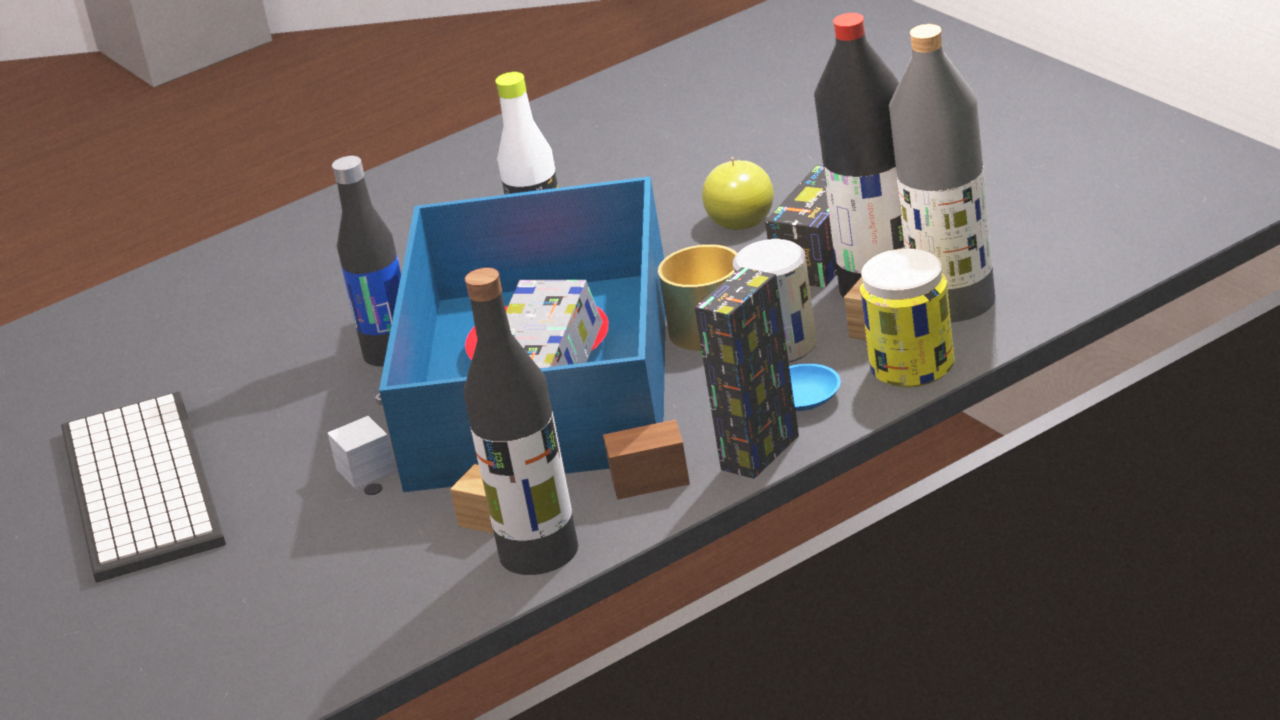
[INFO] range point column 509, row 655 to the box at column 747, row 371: 1.0 m.
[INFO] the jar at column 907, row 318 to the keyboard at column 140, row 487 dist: 0.8 m.
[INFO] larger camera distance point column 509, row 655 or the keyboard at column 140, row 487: Point column 509, row 655.
